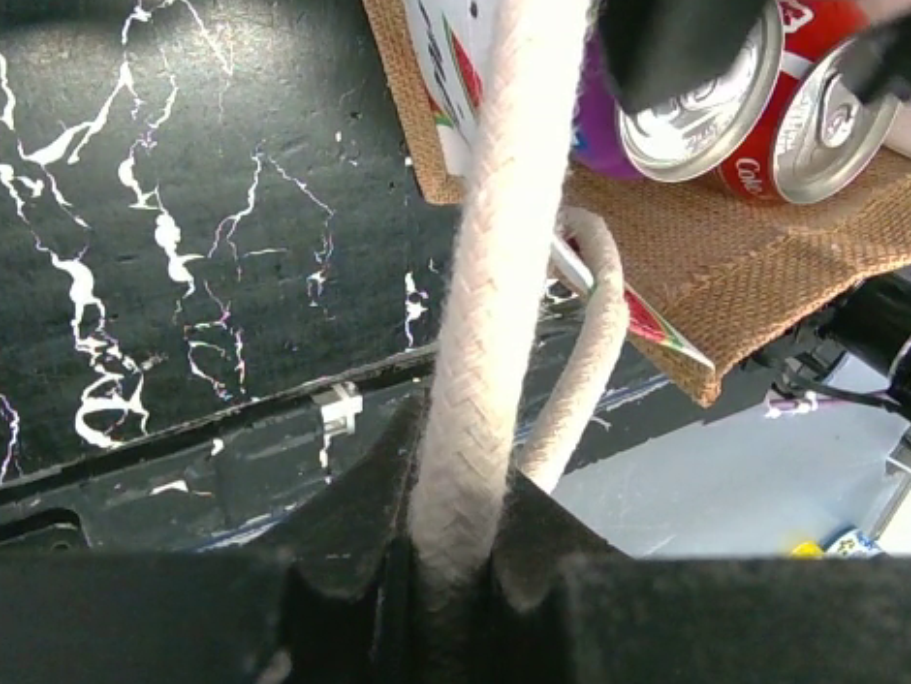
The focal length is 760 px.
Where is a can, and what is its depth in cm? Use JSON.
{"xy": [813, 138], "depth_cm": 22.9}
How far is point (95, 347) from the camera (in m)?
0.279
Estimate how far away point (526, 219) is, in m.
0.071
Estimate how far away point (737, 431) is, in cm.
58.3
